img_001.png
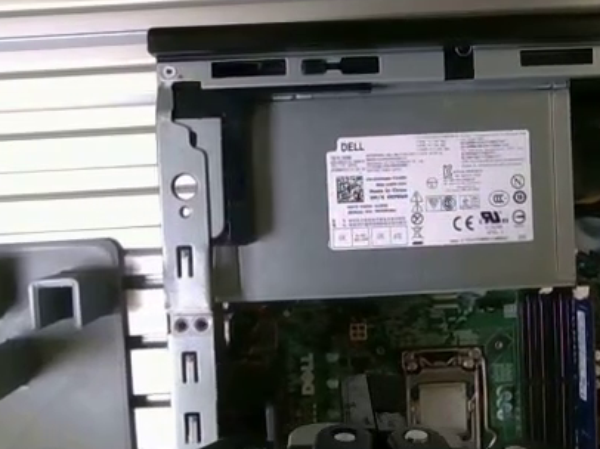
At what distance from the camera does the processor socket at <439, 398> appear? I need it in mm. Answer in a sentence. In this image, the depth of the processor socket at <439, 398> is roughly 363 mm.
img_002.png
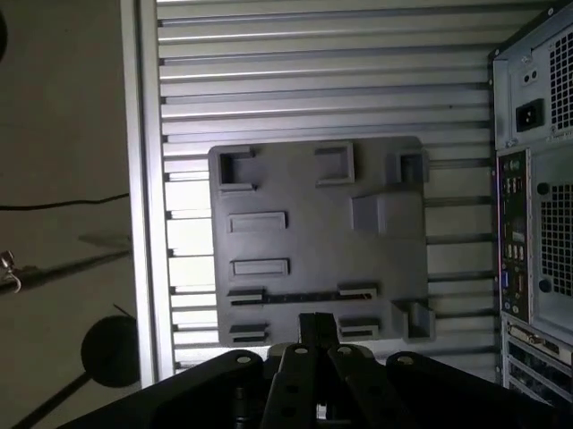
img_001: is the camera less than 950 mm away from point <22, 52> Yep
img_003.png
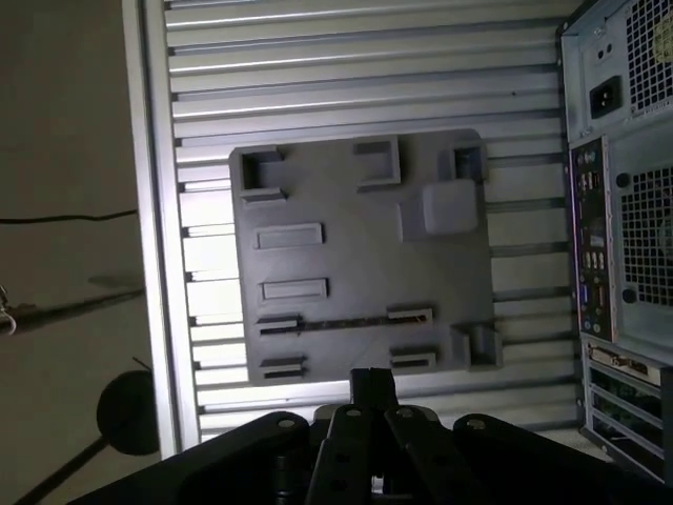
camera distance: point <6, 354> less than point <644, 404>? Nope
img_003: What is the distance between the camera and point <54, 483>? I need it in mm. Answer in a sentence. The distance between the lens and point <54, 483> is 823 mm.
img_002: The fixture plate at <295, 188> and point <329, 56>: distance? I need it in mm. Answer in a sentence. The segment joining the fixture plate at <295, 188> and point <329, 56> has a length of 140 mm.
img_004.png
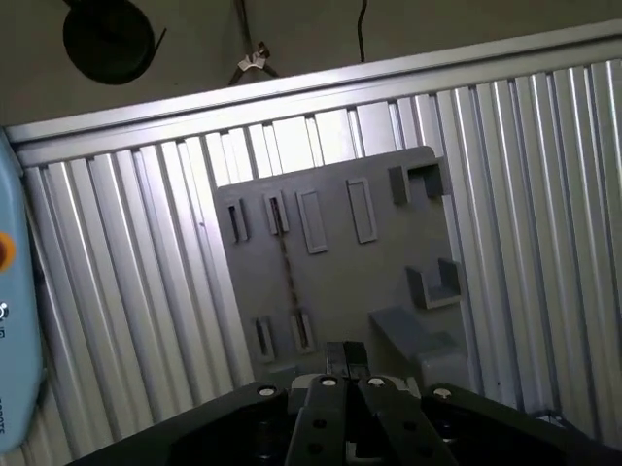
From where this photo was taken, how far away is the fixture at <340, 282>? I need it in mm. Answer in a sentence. The fixture at <340, 282> is at a depth of 357 mm.
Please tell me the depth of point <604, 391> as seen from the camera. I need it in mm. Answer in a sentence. Point <604, 391> has a depth from the camera of 401 mm.
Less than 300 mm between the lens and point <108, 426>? Nope
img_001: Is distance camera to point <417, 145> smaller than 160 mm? Nope
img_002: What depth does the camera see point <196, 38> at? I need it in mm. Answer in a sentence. The distance from the camera to point <196, 38> is 362 mm.
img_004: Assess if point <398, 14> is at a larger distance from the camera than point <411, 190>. Yep
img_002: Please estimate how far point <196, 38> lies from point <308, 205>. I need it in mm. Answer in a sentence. The vector from point <196, 38> to point <308, 205> has a length of 207 mm.
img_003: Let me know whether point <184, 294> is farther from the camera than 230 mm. Yep
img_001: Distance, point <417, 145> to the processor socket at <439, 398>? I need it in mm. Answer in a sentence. In the real scene, point <417, 145> and the processor socket at <439, 398> are separated by 204 mm, point to point.
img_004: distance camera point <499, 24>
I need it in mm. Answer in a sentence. From where the picture was taken, point <499, 24> is about 1143 mm away.
